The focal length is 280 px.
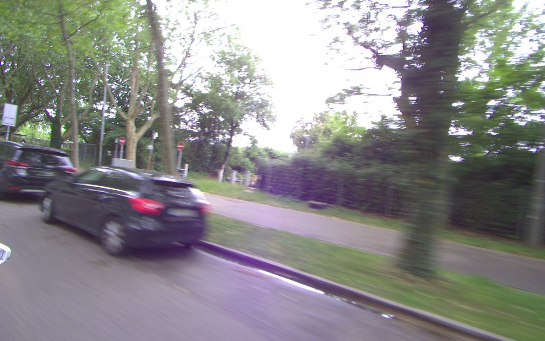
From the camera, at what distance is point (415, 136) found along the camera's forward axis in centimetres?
494

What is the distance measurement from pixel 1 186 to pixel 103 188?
4.73 meters

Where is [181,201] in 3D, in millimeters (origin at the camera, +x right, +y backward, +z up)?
(-1623, -4923, -394)

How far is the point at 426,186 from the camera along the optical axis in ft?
16.5

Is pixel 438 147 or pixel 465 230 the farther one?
pixel 465 230

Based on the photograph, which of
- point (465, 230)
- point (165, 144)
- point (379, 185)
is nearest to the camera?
point (165, 144)

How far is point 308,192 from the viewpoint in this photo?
55.1 feet

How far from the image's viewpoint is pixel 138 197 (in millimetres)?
4617

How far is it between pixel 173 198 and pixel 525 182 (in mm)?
15065

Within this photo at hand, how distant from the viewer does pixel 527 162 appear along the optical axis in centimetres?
1093

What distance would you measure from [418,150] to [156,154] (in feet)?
79.2

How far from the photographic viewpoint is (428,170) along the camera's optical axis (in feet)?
16.4

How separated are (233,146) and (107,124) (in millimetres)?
12815

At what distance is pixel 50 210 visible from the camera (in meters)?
5.85

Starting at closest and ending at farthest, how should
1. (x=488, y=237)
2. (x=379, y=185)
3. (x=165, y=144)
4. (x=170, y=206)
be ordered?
1. (x=170, y=206)
2. (x=165, y=144)
3. (x=488, y=237)
4. (x=379, y=185)

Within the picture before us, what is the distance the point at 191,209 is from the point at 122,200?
3.79 ft

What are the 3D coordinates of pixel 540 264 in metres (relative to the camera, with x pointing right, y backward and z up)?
(7.37, -7.73, -2.30)

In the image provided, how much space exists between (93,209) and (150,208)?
124 cm

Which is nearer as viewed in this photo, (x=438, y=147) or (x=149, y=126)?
(x=438, y=147)

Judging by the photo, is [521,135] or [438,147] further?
[521,135]

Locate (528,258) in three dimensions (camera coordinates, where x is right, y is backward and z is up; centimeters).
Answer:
(758, -833, -231)

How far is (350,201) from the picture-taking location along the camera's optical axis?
1529 centimetres

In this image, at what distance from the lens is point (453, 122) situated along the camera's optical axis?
5125 mm
